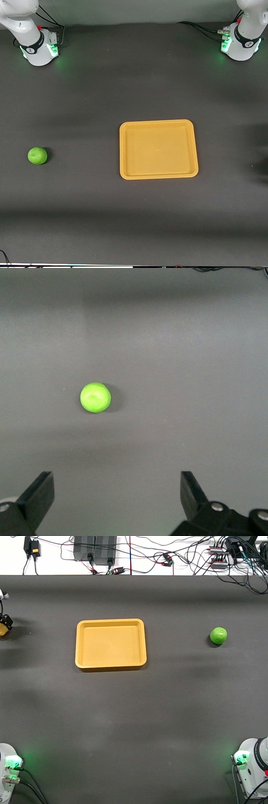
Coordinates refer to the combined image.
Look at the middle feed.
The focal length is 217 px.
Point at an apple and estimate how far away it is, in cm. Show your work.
Pixel: (96, 398)
Edges: (80, 398), (111, 398)
Apparent size = 111 - 80 = 31 px
True size ≈ 7.8 cm
Distance from the camera = focal length * true size / apparent size = 217 * 7.8 / 31 = 54.6 cm
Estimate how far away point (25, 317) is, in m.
0.56
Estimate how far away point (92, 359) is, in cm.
57.8
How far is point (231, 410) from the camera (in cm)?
59.0
